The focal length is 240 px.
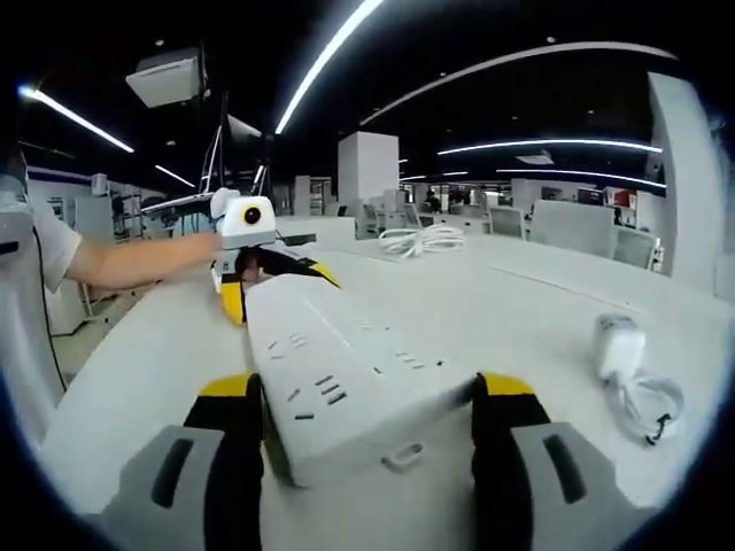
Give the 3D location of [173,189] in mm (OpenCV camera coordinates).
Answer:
(-4622, -2002, 4195)

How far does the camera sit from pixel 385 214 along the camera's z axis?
4.11m

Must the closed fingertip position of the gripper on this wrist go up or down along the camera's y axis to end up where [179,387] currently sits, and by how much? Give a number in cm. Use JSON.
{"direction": "down", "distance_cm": 1.9}

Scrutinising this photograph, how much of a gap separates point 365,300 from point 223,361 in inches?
6.41

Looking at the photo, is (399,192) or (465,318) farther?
(399,192)

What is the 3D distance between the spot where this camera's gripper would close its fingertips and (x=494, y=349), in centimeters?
9.1

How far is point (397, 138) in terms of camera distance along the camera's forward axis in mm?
4728

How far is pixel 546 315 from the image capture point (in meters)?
0.20

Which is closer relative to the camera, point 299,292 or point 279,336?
point 279,336

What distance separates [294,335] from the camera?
0.473 feet

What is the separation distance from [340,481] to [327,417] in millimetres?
29

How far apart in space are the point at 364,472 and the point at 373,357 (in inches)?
2.24

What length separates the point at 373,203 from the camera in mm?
4438

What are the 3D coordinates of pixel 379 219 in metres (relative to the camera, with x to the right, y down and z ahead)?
(0.226, -0.965, 4.295)

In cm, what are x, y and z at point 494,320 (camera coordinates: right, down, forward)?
(12.0, 4.5, 20.4)

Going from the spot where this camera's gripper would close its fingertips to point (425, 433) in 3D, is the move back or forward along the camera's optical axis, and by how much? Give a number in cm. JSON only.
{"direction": "back", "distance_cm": 3.8}

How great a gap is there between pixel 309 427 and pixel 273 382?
1.47 inches

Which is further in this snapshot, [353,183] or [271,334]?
[353,183]

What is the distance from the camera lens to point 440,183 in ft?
16.26

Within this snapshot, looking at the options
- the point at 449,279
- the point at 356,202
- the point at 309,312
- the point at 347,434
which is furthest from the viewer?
the point at 356,202

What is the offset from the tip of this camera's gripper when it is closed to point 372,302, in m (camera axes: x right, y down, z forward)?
(-0.005, -0.024, 0.131)

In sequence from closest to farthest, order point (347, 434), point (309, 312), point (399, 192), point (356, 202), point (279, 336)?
point (347, 434) → point (279, 336) → point (309, 312) → point (399, 192) → point (356, 202)

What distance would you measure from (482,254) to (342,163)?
5192 mm

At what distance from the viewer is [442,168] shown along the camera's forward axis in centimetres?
481.0

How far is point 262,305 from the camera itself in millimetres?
192

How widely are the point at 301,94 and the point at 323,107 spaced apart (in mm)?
938

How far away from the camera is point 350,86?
283.7 cm
